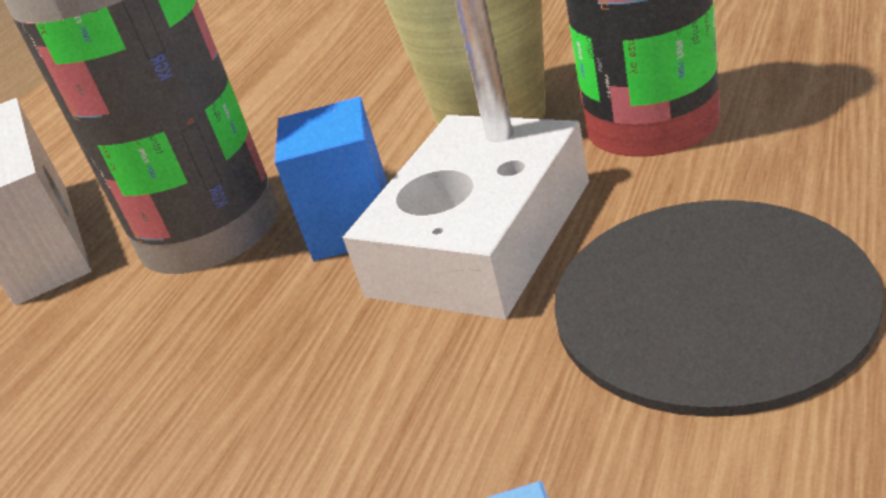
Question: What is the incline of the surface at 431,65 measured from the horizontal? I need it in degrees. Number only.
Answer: 82

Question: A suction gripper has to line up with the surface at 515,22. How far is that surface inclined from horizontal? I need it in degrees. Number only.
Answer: 83

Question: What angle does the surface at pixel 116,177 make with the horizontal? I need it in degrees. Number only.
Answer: 90

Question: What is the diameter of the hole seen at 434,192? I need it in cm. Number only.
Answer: 2.8

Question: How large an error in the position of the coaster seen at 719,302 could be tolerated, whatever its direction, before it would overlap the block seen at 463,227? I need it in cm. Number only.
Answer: 1.3

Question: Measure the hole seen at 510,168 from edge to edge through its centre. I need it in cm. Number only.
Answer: 1.0

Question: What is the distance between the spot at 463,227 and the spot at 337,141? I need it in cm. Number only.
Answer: 6.1

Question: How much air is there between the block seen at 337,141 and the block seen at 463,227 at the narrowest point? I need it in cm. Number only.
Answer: 0.4

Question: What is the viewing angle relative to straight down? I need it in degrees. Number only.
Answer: 55

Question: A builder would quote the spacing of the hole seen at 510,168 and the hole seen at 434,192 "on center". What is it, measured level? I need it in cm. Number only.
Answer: 2.8

